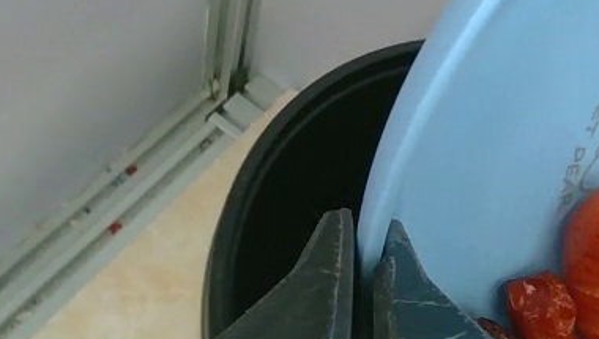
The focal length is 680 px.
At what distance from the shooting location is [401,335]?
3.28 inches

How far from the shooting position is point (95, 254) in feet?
1.70

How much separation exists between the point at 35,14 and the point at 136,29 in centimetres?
10.2

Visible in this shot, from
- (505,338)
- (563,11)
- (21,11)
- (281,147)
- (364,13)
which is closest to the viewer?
(563,11)

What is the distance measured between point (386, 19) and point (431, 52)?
0.40 meters

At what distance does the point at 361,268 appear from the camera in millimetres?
115

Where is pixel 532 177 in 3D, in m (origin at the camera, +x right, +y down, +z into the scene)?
(0.058, 0.002, 0.165)

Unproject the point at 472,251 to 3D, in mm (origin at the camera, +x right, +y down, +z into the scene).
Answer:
(43, 20, 165)

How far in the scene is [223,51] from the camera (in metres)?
0.60

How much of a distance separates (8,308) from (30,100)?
0.15m

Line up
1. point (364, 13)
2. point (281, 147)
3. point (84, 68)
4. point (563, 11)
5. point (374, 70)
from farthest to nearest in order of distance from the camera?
point (364, 13), point (84, 68), point (374, 70), point (281, 147), point (563, 11)

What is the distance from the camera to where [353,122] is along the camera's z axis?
0.28 metres

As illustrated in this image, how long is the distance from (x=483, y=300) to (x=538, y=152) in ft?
0.14

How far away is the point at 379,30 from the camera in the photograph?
1.666 ft

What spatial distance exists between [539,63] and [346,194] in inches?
7.11

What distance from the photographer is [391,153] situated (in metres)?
0.11

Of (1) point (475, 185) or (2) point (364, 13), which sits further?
(2) point (364, 13)

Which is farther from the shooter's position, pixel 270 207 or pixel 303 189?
pixel 303 189

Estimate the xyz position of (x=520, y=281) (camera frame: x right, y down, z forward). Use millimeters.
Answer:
(60, 30, 179)

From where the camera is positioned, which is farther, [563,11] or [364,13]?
[364,13]

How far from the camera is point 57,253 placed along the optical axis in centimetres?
53.1

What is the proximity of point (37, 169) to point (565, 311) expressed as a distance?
0.41 metres

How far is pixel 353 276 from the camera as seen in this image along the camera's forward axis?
111 millimetres
